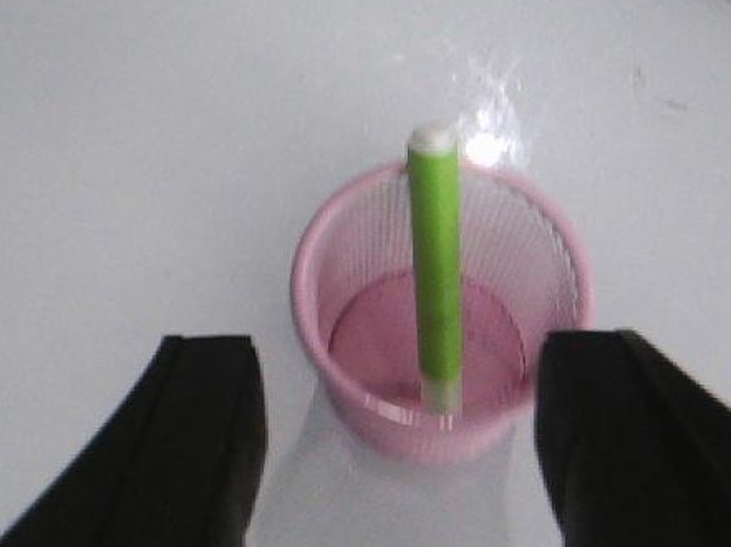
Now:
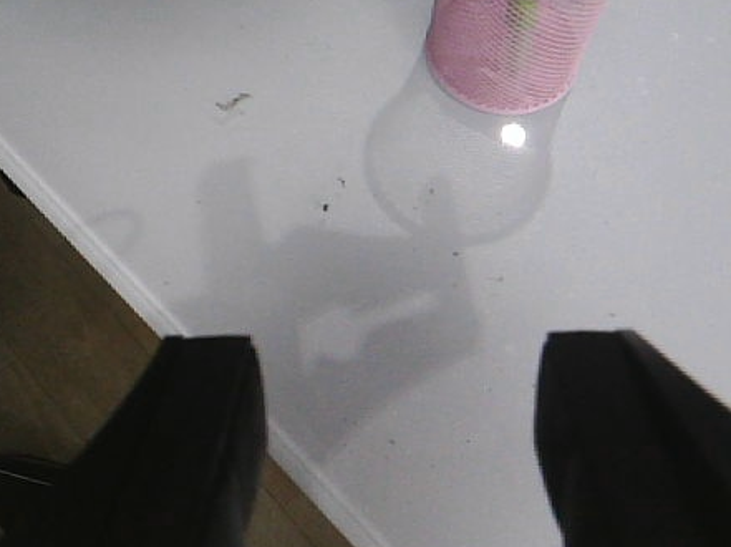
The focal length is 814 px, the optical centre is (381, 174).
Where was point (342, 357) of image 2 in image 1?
out of view
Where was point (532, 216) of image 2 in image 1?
out of view
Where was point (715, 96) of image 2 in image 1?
hidden
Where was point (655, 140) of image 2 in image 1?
hidden
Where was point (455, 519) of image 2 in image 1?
out of view
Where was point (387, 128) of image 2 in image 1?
[282, 511]
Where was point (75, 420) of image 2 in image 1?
out of view
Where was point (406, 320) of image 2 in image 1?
out of view
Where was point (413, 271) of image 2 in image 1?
out of view
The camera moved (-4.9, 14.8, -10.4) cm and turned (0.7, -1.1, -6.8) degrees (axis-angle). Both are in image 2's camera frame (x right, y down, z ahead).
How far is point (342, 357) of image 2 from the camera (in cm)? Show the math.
Same point in image 1: out of view, so can't triangulate
Depth ≈ 35.5 cm
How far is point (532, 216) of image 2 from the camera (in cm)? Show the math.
Same point in image 1: out of view, so can't triangulate
Depth ≈ 39.1 cm
